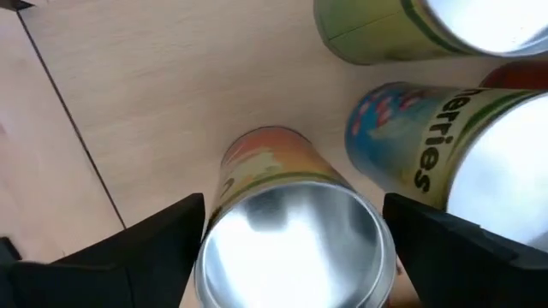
[request] Is a leftward sweep from the image centre the one that risks meeting the silver-topped can at (448, 145)? Return JSON.
[reply] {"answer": "no"}
[request] If you covered the left half of this photo with your hand, would most of the silver lid at (499, 187) still be visible? Return JSON.
[reply] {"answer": "yes"}
[request] Annotating this image, I draw a line starting at the silver-topped can at (448, 145) and ending at the gripper. Does it head right or left? Return JSON.
[reply] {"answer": "left"}
